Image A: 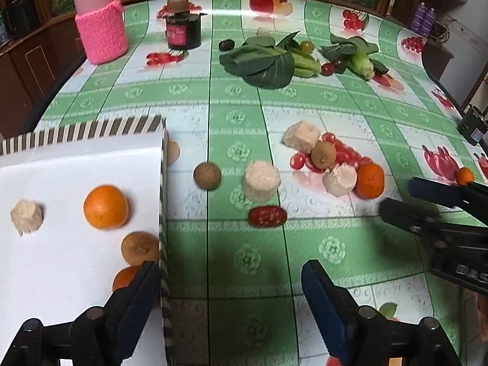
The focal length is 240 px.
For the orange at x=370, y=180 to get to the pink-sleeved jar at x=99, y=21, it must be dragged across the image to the left.
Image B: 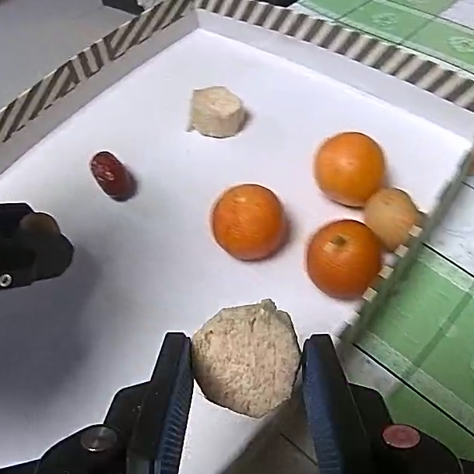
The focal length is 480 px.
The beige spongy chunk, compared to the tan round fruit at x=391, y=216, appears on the left side in the image.
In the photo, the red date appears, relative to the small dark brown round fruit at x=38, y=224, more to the right.
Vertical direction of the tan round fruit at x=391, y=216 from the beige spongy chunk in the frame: down
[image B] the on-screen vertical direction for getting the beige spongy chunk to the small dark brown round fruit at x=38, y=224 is down
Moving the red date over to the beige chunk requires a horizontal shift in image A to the left.
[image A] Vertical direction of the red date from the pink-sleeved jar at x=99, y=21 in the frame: down
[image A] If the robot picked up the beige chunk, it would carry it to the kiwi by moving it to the right in the frame.
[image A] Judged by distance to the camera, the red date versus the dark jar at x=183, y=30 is closer.
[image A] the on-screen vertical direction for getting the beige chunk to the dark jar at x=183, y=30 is up
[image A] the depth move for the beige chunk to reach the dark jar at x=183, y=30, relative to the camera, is farther
